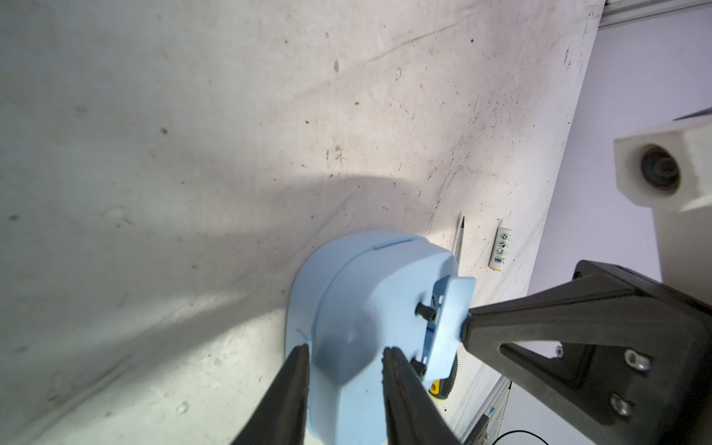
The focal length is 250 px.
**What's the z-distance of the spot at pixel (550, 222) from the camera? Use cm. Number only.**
54.0

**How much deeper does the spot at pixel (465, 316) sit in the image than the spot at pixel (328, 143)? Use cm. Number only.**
2.5

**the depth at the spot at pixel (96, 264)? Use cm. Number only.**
6.7

